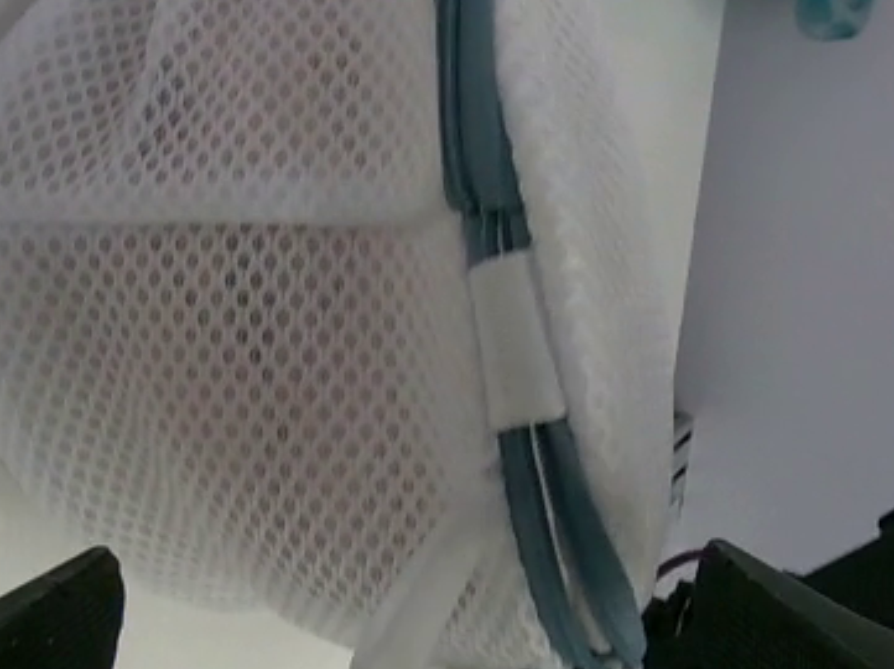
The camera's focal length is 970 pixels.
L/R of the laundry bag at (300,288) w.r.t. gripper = left
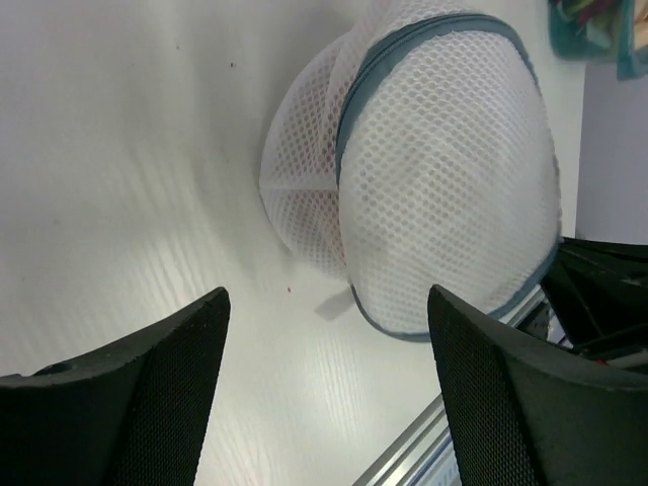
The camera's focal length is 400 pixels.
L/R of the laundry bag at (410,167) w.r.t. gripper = right
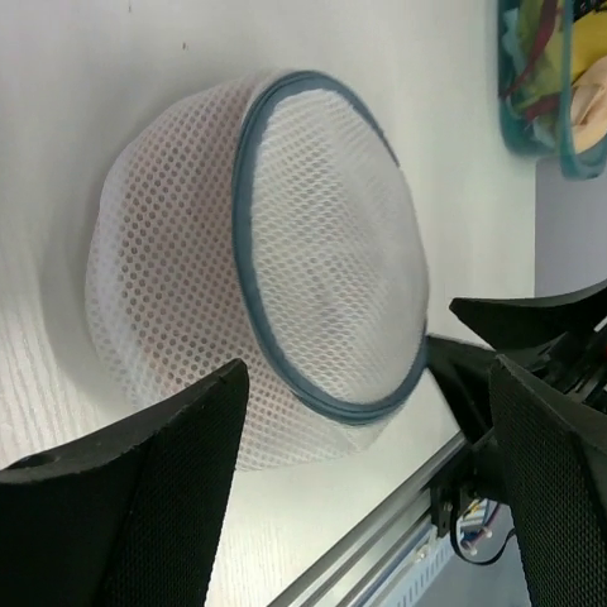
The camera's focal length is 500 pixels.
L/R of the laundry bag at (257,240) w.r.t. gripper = left
